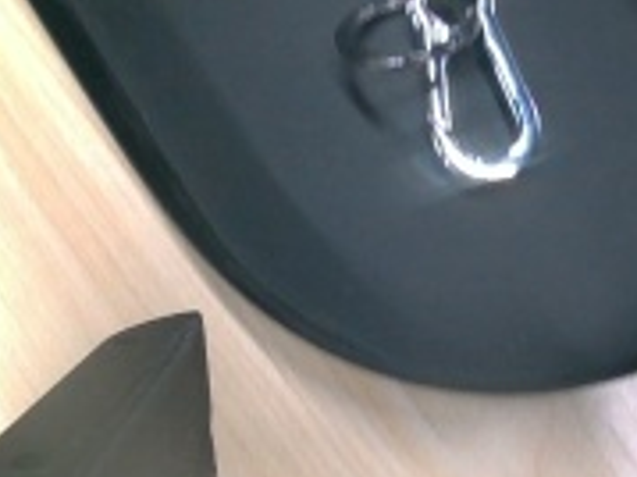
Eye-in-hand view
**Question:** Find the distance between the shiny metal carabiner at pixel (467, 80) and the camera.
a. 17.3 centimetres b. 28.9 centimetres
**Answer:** a. 17.3 centimetres

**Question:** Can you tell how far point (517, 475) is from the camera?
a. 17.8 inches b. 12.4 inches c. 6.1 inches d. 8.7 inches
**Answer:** c. 6.1 inches

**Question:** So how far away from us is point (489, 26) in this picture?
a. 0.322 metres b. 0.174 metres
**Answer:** b. 0.174 metres

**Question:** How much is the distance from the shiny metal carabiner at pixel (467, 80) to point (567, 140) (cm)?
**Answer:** 2.6 centimetres.

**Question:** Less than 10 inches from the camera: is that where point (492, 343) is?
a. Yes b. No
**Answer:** a. Yes

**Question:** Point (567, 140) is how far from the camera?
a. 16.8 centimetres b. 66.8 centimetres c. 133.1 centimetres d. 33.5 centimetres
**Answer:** a. 16.8 centimetres

